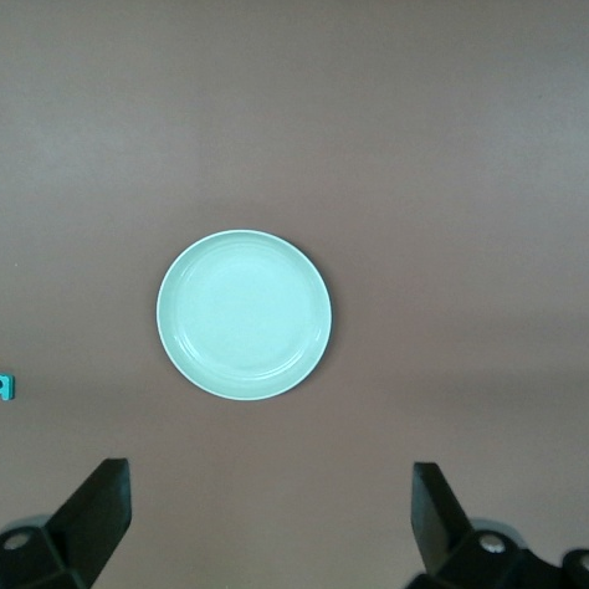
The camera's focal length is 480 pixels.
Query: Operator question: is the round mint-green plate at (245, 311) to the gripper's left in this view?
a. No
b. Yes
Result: b
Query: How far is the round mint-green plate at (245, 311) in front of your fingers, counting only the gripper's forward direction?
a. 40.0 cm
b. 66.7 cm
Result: a
